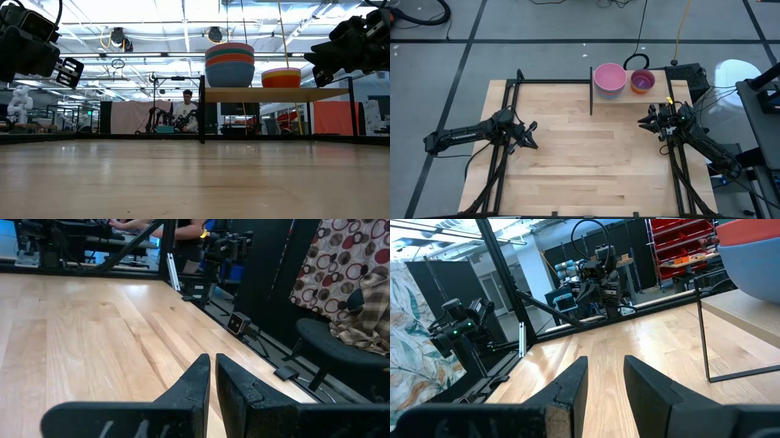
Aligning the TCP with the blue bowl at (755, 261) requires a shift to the right.
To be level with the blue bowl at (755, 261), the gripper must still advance 0.083 metres.
